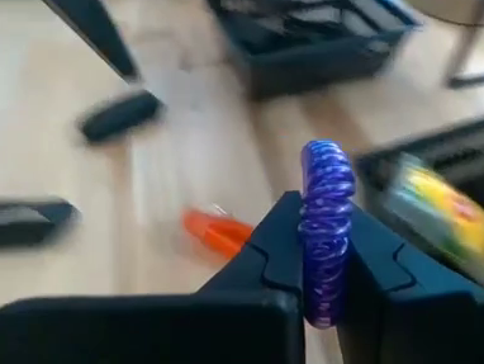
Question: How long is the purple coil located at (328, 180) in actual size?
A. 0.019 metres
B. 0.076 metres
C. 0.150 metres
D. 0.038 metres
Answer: D. 0.038 metres

